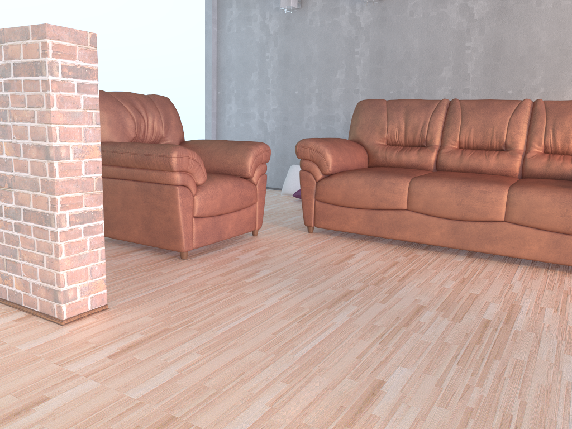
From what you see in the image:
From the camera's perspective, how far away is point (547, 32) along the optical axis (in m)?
4.04

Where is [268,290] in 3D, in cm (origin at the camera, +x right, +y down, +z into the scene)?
(-8, 35, 226)

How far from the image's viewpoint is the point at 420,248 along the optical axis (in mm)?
3121

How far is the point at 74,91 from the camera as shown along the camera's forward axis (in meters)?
1.75

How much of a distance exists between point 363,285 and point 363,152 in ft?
5.37

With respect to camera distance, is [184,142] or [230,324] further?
[184,142]

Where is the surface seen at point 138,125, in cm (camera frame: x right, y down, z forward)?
(-93, -56, 312)

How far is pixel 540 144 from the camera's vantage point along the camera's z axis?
10.6ft

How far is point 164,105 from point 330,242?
146 cm

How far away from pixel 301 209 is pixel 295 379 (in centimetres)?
294

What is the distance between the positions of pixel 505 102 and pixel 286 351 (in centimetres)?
264

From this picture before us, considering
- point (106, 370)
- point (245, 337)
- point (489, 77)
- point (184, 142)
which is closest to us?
point (106, 370)

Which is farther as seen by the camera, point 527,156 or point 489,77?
point 489,77

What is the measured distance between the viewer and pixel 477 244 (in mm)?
2869

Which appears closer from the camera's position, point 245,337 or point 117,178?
point 245,337

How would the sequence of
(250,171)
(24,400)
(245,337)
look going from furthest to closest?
1. (250,171)
2. (245,337)
3. (24,400)

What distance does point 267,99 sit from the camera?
5.48 meters

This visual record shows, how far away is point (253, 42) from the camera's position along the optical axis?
216 inches

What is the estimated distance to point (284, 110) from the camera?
17.7 ft

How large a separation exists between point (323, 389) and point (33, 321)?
1.14 m

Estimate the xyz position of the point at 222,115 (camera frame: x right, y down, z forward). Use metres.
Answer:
(-0.75, -1.17, 5.83)

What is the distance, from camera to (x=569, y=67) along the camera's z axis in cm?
399

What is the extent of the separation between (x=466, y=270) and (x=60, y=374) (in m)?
2.06
